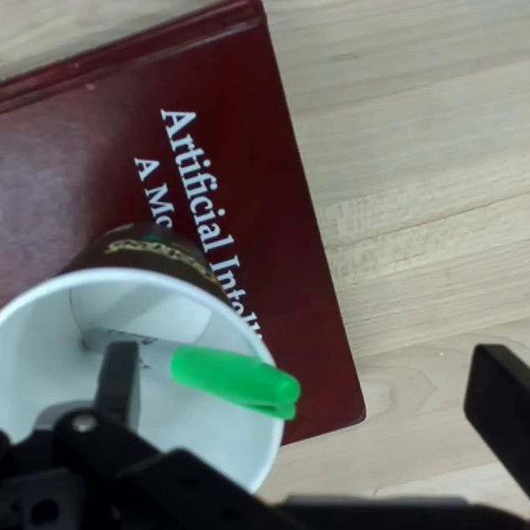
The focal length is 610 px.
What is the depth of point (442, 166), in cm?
28.9
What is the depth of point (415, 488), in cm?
35.3
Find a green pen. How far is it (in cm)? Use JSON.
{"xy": [226, 373], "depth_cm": 16.2}
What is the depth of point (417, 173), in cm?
29.0
